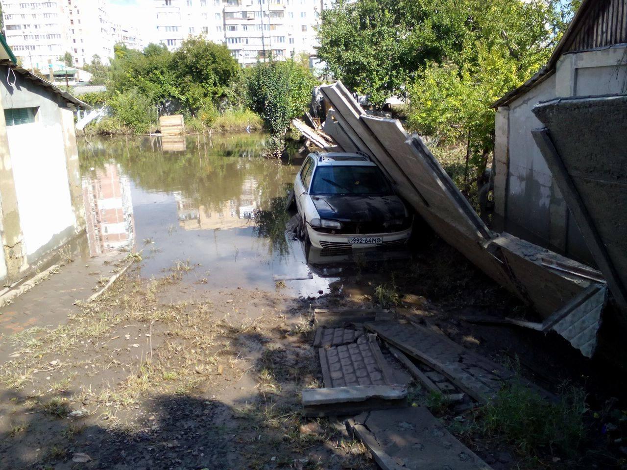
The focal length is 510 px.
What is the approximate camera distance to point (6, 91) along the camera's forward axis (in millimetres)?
8117

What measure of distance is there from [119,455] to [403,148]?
15.7ft

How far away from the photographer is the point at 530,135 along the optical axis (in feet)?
27.1

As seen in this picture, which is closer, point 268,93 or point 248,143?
point 268,93

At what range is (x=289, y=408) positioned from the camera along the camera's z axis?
450 centimetres

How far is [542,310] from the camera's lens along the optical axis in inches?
215

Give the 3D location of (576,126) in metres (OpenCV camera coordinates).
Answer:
(1.47, -0.61, 2.87)

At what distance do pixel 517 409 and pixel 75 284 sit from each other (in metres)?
6.81

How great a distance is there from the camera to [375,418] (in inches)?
163

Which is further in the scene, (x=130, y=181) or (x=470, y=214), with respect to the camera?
(x=130, y=181)

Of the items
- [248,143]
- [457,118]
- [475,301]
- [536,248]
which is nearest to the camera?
[536,248]

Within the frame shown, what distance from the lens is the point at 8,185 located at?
7.80 metres

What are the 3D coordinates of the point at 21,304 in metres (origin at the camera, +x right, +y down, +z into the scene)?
(-4.12, 0.98, 7.23)

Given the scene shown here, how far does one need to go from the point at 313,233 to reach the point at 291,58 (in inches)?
948

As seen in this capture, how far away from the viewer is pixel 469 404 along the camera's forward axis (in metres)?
4.34

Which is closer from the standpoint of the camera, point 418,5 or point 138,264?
point 138,264

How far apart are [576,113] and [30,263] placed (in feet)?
27.3

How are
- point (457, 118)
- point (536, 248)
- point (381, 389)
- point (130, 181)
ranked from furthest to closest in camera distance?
point (130, 181) → point (457, 118) → point (536, 248) → point (381, 389)

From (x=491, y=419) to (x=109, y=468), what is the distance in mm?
2857

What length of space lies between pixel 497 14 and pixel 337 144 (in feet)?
20.0

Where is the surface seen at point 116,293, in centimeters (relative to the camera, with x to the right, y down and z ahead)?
(-290, 86, 757)

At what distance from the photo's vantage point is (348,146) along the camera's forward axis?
43.3 ft

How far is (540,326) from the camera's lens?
4250 millimetres
